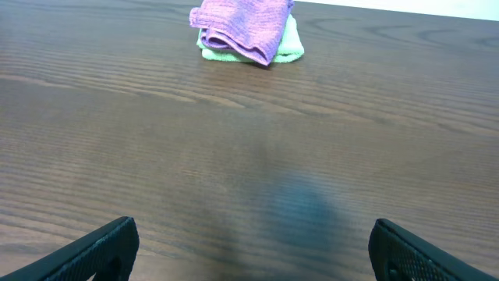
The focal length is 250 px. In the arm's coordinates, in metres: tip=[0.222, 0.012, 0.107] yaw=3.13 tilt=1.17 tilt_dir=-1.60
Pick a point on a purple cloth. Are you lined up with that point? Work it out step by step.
Purple cloth: pixel (242, 24)
Spot straight below the gripper: below the picture
Gap right in the picture ~ -0.011 m
Gap up in the picture ~ 0.315 m
Picture right, in the arm's axes = (cos(yaw), sin(yaw)) = (cos(3.13), sin(3.13)) = (-1.000, 0.012)
Picture up, in the arm's axes = (-sin(yaw), cos(yaw)) = (-0.012, -1.000)
Move = gap right * picture right + gap up * picture up = -0.011 * (-1.000, 0.012) + 0.315 * (-0.012, -1.000) = (0.007, -0.315) m
Target = tip + move = (0.222, 0.012) + (0.007, -0.315) = (0.229, -0.303) m
Length of the move = sqrt(0.007**2 + (-0.315)**2) = 0.315 m
Lined up (within 0.02 m)? 0.315 >= 0.02, so no
